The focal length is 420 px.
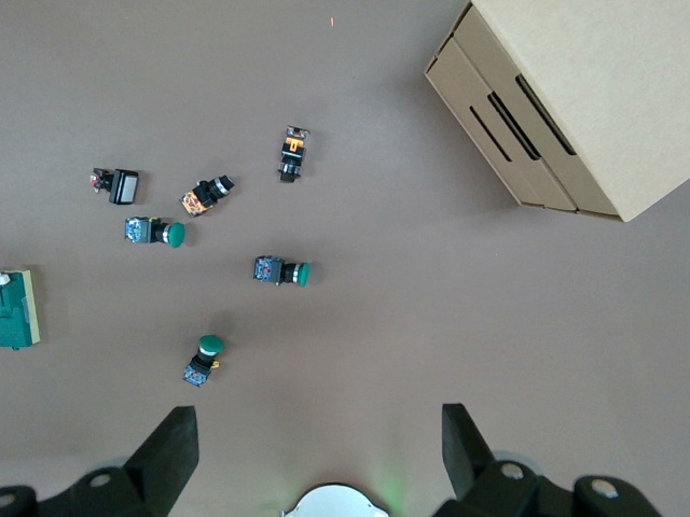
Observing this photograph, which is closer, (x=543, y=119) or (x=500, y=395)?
(x=543, y=119)

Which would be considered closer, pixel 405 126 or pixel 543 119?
pixel 543 119

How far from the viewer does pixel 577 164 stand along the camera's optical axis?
1.266 feet

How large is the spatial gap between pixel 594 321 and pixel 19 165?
0.922 meters

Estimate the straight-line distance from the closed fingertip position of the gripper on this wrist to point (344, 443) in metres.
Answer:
0.599

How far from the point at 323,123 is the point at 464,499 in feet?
1.892

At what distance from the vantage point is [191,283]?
657 mm

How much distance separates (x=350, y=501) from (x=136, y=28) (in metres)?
0.805

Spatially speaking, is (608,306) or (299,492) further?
(299,492)

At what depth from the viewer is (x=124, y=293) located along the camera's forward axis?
66.2 cm

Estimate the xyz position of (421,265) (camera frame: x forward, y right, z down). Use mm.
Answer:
(646, 113, 8)

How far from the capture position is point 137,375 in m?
0.690

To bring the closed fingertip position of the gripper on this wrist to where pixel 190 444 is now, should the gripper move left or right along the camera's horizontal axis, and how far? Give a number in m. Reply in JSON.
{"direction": "left", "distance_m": 0.044}

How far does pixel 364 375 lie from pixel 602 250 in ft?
1.374

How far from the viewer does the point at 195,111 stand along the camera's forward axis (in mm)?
607

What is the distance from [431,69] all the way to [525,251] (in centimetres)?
30.2

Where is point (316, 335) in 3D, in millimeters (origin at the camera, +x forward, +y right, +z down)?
(671, -50, 121)

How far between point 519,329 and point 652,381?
24.4cm

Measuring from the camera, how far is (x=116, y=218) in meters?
0.639

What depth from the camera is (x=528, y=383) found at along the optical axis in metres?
0.680

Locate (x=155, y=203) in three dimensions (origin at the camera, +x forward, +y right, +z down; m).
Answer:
(0.634, -0.293, -0.087)

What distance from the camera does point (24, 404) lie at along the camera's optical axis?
27.66 inches

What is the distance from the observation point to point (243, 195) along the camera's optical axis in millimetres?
630

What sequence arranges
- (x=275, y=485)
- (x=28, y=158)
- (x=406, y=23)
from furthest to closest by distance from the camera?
1. (x=275, y=485)
2. (x=28, y=158)
3. (x=406, y=23)

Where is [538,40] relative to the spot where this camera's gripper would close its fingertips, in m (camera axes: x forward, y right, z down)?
(0.187, 0.173, -0.247)

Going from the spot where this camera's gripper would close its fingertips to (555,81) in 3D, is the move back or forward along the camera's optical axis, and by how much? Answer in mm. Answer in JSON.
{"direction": "forward", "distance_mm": 193}

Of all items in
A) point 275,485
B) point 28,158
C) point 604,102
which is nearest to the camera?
point 604,102
